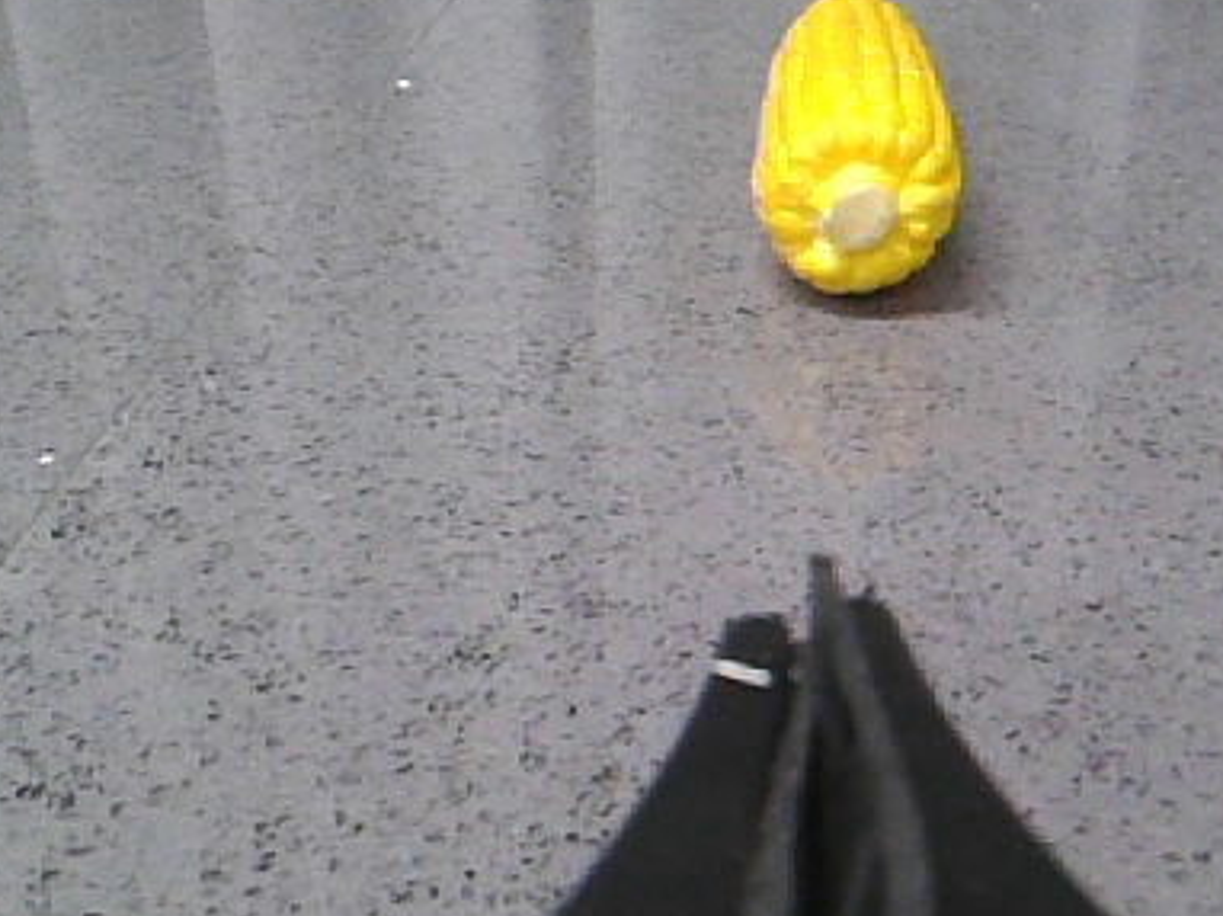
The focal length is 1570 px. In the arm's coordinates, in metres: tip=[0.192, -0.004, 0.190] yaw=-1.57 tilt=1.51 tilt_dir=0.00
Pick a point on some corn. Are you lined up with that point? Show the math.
Corn: at (859, 145)
Where the gripper would land if lowered vertically: below the picture
Gap right in the picture ~ 0.012 m
Gap up in the picture ~ 0.243 m
Picture right, in the arm's axes = (cos(yaw), sin(yaw)) = (cos(-1.57), sin(-1.57)) = (0.001, -1.000)
Picture up, in the arm's axes = (-sin(yaw), cos(yaw)) = (1.000, 0.001)
Move = gap right * picture right + gap up * picture up = 0.012 * (0.001, -1.000) + 0.243 * (1.000, 0.001) = (0.243, -0.012) m
Goal = tip + move = (0.192, -0.004) + (0.243, -0.012) = (0.435, -0.016) m
Length of the move = sqrt(0.243**2 + (-0.012)**2) = 0.243 m
Lined up (within 0.02 m)? 0.243 >= 0.02, so no
